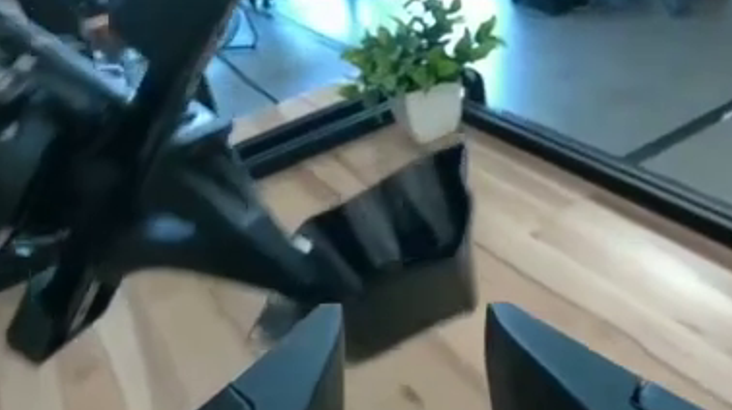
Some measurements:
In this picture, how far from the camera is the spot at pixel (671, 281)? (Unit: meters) 0.470 meters.
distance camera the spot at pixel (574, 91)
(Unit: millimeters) 2736 millimeters.
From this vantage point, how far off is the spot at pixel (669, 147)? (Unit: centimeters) 224.0 centimeters.
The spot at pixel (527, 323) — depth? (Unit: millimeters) 96 millimeters.
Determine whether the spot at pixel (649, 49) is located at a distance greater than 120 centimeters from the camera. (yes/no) Yes.
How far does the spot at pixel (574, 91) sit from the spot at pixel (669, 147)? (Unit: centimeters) 59.9 centimeters.
